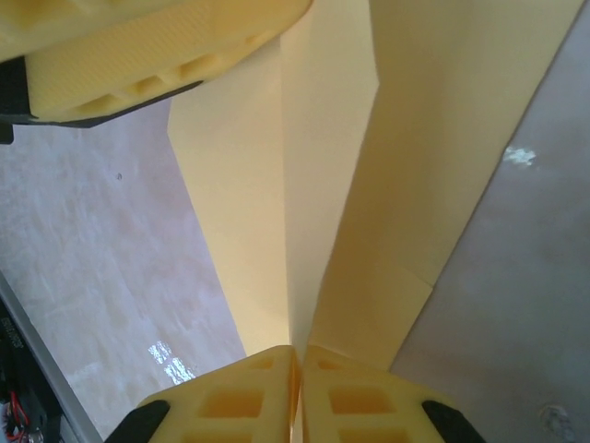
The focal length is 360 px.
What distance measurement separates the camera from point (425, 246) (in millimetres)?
84

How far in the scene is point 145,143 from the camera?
15.3 cm

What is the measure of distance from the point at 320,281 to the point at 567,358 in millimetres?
58

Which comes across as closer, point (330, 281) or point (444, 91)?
point (444, 91)

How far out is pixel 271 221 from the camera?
0.113 m

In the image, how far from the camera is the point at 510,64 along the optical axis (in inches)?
2.73

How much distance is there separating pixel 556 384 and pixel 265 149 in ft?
0.298

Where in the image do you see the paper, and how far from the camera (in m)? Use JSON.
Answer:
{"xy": [415, 166], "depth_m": 0.083}

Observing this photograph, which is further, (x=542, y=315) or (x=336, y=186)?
(x=336, y=186)

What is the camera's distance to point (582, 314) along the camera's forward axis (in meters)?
0.068

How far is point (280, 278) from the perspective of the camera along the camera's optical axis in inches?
4.49

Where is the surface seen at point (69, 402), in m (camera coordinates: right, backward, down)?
(-0.170, -0.270, 0.133)

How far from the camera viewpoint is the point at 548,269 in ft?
0.230

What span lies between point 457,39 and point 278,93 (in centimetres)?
4.9

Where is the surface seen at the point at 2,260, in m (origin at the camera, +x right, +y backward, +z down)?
(-0.269, -0.329, 0.032)

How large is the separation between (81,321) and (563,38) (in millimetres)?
261

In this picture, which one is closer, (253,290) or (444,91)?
(444,91)

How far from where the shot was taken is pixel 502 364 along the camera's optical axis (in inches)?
3.05
